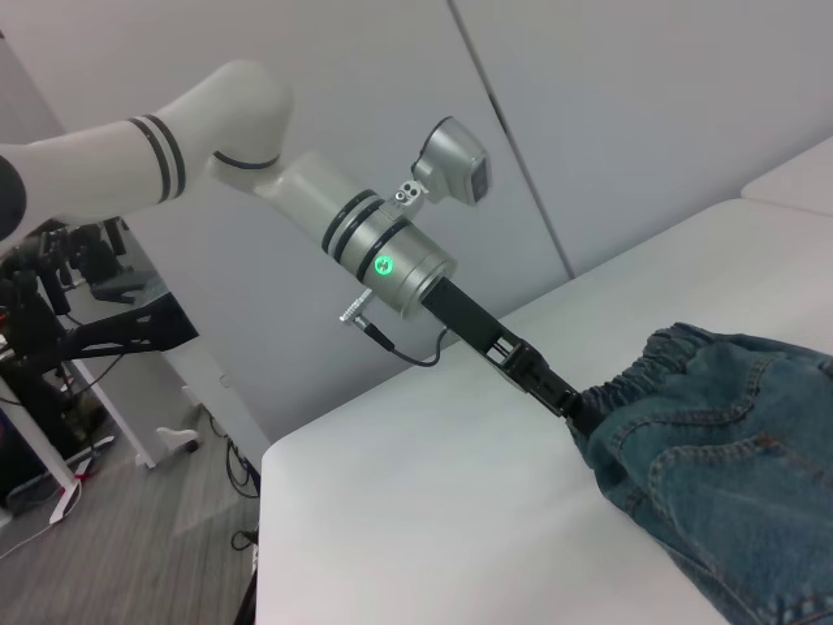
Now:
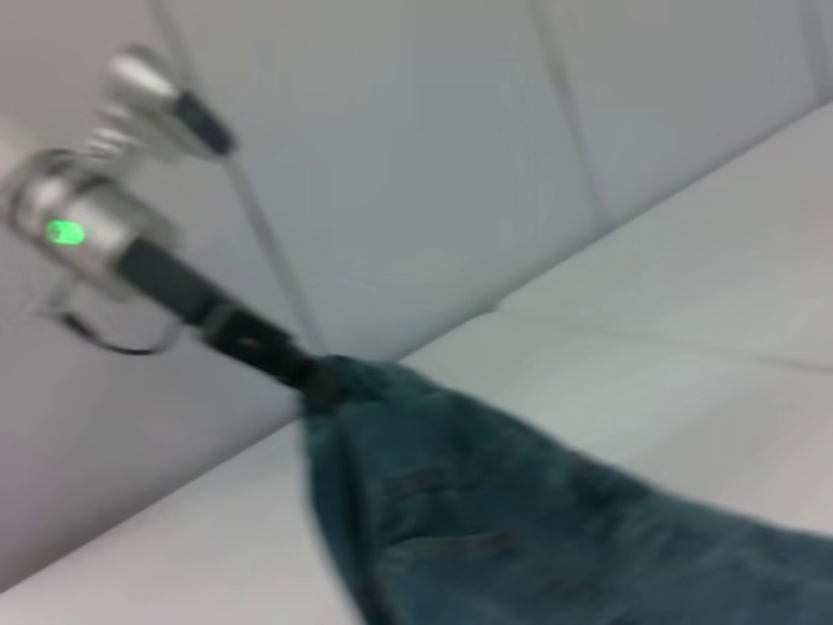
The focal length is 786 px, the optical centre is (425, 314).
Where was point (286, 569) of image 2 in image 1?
[509, 449]
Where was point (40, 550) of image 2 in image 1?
[288, 414]
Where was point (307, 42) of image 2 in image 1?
out of view
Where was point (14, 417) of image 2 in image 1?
[267, 301]
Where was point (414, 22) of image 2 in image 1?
out of view
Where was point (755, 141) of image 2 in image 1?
out of view
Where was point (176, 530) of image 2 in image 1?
[404, 406]
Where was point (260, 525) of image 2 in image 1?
[481, 408]
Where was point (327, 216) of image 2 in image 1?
[542, 114]
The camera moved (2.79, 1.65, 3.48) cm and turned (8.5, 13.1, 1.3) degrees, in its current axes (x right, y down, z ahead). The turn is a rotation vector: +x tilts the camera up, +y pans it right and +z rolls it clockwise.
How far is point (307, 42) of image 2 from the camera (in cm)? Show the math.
Same point in image 1: out of view, so can't triangulate
Estimated depth ≈ 75.4 cm
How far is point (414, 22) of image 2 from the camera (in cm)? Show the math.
Same point in image 1: out of view, so can't triangulate
Estimated depth ≈ 78.8 cm
